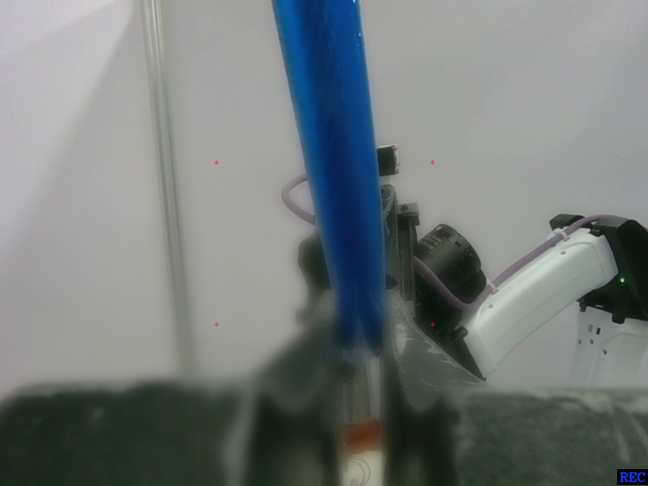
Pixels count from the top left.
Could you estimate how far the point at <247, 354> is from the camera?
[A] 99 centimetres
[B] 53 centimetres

A

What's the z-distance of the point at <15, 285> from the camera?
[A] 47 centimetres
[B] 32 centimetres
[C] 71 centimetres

C

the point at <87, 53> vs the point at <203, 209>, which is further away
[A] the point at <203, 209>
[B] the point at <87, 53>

A

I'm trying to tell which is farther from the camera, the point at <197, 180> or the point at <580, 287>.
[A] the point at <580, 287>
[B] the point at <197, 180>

B

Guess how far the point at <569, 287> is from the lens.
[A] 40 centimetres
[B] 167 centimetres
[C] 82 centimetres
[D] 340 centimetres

A

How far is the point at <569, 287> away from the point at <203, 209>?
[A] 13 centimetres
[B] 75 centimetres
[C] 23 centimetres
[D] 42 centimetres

B

